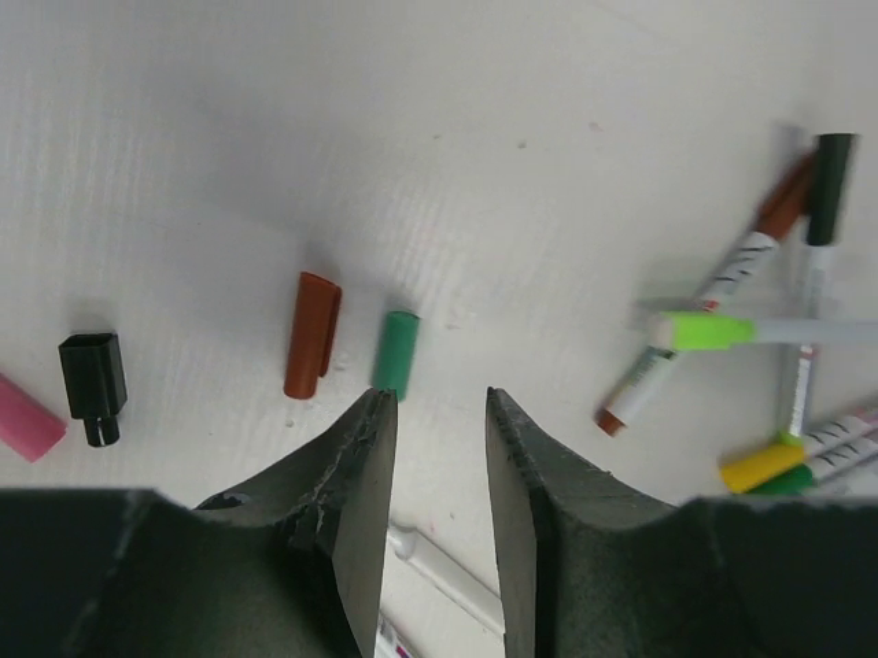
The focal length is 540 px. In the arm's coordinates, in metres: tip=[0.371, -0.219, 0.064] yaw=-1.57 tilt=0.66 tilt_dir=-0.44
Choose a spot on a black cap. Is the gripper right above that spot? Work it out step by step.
Black cap: pixel (89, 355)
Spot straight below the gripper: (406, 356)
Offset right in the image ≈ -0.095 m
Offset up in the image ≈ 0.009 m
Image right, in the arm's axes = (cos(yaw), sin(yaw)) = (cos(-1.57), sin(-1.57)) = (0.001, -1.000)
Image up, in the arm's axes = (-sin(yaw), cos(yaw)) = (1.000, 0.001)
Move = offset right * image right + offset up * image up = -0.095 * (0.001, -1.000) + 0.009 * (1.000, 0.001) = (0.009, 0.095) m
Target = tip + move = (0.371, -0.219) + (0.009, 0.095) = (0.380, -0.124) m
Distance to move = sqrt(0.009^2 + 0.095^2) = 0.095 m
Lined up (within 0.02 m)? 0.095 >= 0.02, so no
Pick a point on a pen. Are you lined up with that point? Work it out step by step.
Pen: pixel (782, 209)
Spot straight below the gripper: (406, 356)
Offset right in the image ≈ 0.149 m
Offset up in the image ≈ 0.047 m
Image right, in the arm's axes = (cos(yaw), sin(yaw)) = (cos(-1.57), sin(-1.57)) = (0.001, -1.000)
Image up, in the arm's axes = (-sin(yaw), cos(yaw)) = (1.000, 0.001)
Move = offset right * image right + offset up * image up = 0.149 * (0.001, -1.000) + 0.047 * (1.000, 0.001) = (0.047, -0.149) m
Target = tip + move = (0.371, -0.219) + (0.047, -0.149) = (0.418, -0.368) m
Distance to move = sqrt(0.047^2 + (-0.149)^2) = 0.156 m
Lined up (within 0.02 m)? 0.156 >= 0.02, so no
